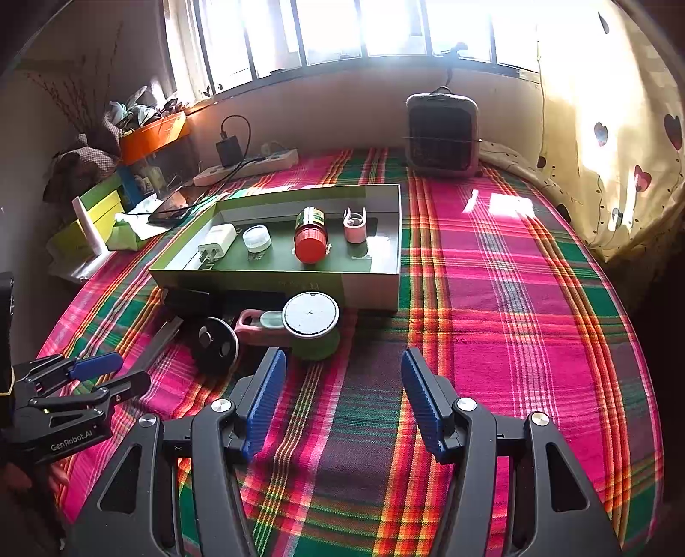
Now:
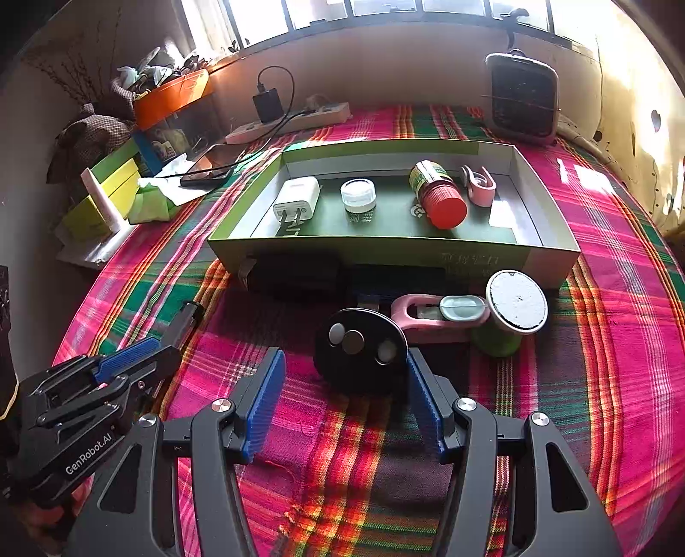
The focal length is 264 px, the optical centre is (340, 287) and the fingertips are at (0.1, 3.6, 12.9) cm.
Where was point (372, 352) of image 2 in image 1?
[219, 348]
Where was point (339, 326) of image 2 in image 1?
[204, 328]
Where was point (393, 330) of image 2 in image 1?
[229, 333]
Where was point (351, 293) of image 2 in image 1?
[232, 310]
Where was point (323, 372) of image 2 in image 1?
[192, 357]
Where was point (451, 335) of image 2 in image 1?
[276, 341]
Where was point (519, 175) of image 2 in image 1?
[400, 212]
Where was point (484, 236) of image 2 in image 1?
[343, 267]
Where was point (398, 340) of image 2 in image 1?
[231, 340]
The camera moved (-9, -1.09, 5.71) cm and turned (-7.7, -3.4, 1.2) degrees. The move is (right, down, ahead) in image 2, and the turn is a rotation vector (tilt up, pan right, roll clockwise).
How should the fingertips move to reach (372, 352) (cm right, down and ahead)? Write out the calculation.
Match in image 1: (219, 348)
Lens distortion: too large to triangulate
Depth ≈ 11.5 cm
Right of the camera = (x - centre x) × depth / focal length = (372 - 340) × 11.5 / 264 = 1.4 cm
Down from the camera = (y - centre y) × depth / focal length = (352 - 287) × 11.5 / 264 = 2.8 cm
Offset = (right, down, depth) - fingertips = (1.4, 2.8, 11.5) - (0.1, 3.6, 12.9) = (1.3, -0.8, -1.4) cm
Would the fingertips close on that exact spot? maybe
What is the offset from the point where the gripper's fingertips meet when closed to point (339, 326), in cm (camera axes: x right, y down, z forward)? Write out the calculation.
Match in image 1: (204, 328)
Lens distortion: too large to triangulate
Depth ≈ 12.4 cm
Right of the camera = (x - centre x) × depth / focal length = (339 - 340) × 12.4 / 264 = 0.0 cm
Down from the camera = (y - centre y) × depth / focal length = (326 - 287) × 12.4 / 264 = 1.8 cm
Offset = (right, down, depth) - fingertips = (0.0, 1.8, 12.4) - (0.1, 3.6, 12.9) = (-0.1, -1.8, -0.5) cm
Would the fingertips close on that exact spot? no
